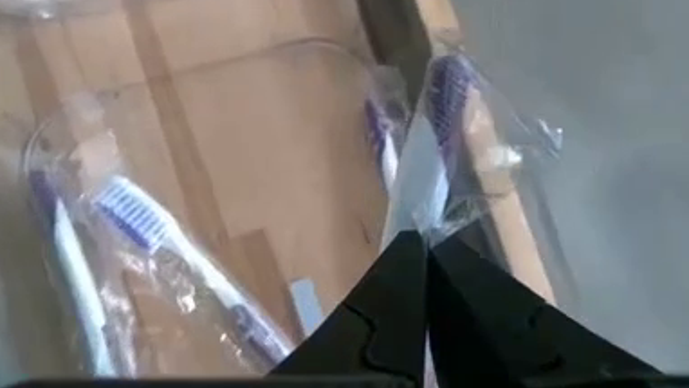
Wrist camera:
Prompt: quick q: the point at x=280, y=20 under 40 cm from the cam? Write 1 for yes and 0 for no.
Response: 1

Prompt: The point at x=145, y=35 is how far from the camera? Use a full sentence.
Response: Looking through the camera, the point at x=145, y=35 is about 22.7 cm away.

Prompt: Along the optical axis, what's the offset from the point at x=583, y=343 to the point at x=576, y=231? Use a full sentence.
Response: Seen from the camera, the point at x=576, y=231 lies further off than the point at x=583, y=343 by about 114.5 cm.

Prompt: How far away from the viewer does the point at x=570, y=49 sit? Use a full sentence.
Response: The depth of the point at x=570, y=49 is 124.6 cm.

Prompt: Let me know the depth of the point at x=210, y=331. Use a full sentence.
Response: The estimated depth of the point at x=210, y=331 from the camera is 21.7 cm.

Prompt: I want to know how far the point at x=210, y=331 is from the point at x=583, y=343. Use a full sentence.
Response: The distance separating the point at x=210, y=331 and the point at x=583, y=343 is roughly 17.3 cm.

Prompt: how far away is the point at x=175, y=291 from the camera in this shot
Use a full sentence.
Response: The point at x=175, y=291 sits 21.5 cm from the camera.

Prompt: If I drew a straight line from the point at x=570, y=49 to the point at x=280, y=20, how long would it be? Use a full sentence.
Response: Between the point at x=570, y=49 and the point at x=280, y=20, the distance is 116.1 cm.

